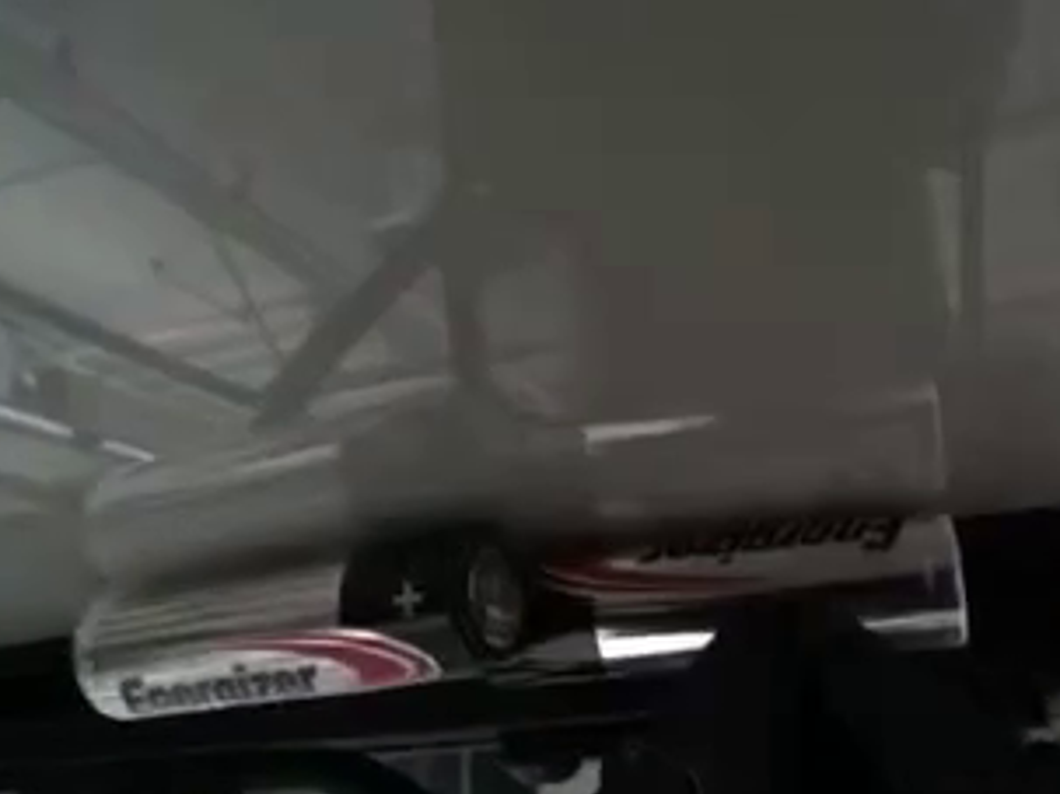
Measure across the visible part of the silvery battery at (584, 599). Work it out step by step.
Real span ≈ 10.0 cm
Endpoints: (79, 644), (961, 566)
Span in pixels = √((961 − 79)² + (644 − 566)²) = 885 px
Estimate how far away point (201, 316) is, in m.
0.08
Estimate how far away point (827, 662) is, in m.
0.09
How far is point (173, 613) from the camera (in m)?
0.13
